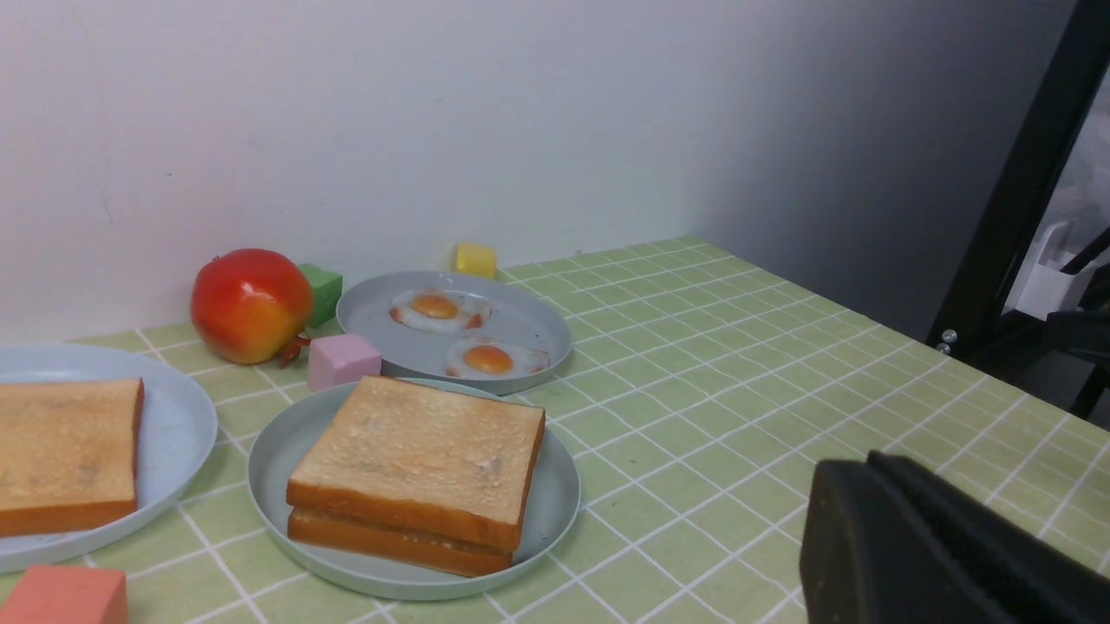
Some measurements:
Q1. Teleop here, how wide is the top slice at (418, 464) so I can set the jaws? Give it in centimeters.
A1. Around 11.3 centimeters, I'd say.

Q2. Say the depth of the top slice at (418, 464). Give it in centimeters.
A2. Its depth is about 40.8 centimeters.

